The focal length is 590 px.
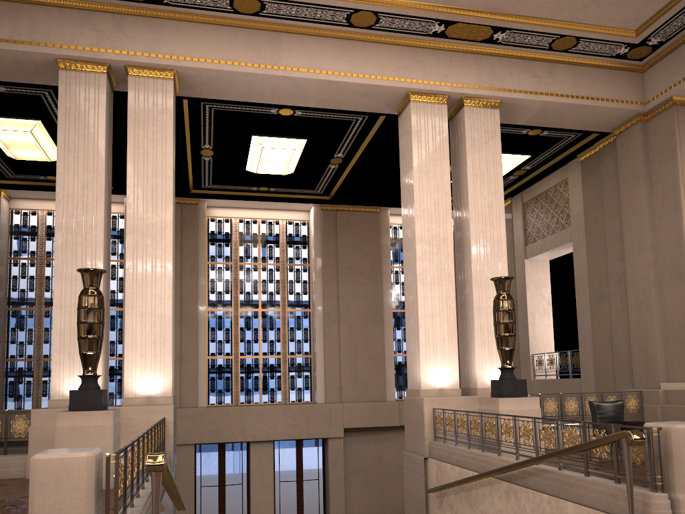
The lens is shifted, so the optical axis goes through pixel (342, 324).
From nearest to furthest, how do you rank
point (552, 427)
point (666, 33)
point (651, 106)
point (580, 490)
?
point (580, 490)
point (666, 33)
point (651, 106)
point (552, 427)

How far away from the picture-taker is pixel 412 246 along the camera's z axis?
10.4m

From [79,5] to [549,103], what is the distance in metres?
8.23

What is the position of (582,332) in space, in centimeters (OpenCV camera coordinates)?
(554, 19, 1360)

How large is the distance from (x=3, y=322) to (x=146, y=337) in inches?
329

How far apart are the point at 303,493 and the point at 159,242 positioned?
9216 millimetres

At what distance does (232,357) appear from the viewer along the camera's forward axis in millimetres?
16549

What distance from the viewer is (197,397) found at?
15635 millimetres

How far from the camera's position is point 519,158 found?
45.7ft

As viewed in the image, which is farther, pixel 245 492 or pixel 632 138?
pixel 245 492

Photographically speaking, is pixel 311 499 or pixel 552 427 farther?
pixel 311 499

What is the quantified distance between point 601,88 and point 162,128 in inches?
320

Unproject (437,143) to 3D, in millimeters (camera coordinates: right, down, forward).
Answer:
(1691, -3234, 10527)

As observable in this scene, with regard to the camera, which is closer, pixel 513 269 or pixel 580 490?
pixel 580 490

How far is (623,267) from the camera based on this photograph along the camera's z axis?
40.0 feet

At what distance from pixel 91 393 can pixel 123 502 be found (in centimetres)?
353

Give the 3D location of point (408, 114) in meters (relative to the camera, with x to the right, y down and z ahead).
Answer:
(1.18, -3.77, 10.60)

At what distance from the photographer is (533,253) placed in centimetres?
1571

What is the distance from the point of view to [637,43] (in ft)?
35.0

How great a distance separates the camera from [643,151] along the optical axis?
1151cm

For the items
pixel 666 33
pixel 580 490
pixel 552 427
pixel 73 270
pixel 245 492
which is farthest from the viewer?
pixel 245 492

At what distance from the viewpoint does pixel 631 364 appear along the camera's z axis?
39.2 ft

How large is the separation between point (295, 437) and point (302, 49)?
31.5 ft
